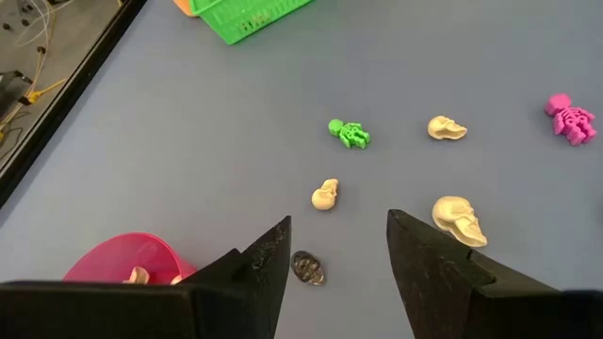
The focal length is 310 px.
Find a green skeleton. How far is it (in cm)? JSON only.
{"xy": [350, 133], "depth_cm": 23.3}
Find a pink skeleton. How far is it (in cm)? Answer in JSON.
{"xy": [572, 119], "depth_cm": 18.5}
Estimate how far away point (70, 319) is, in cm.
3.6
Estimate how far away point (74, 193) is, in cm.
32.5
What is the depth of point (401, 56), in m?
0.267
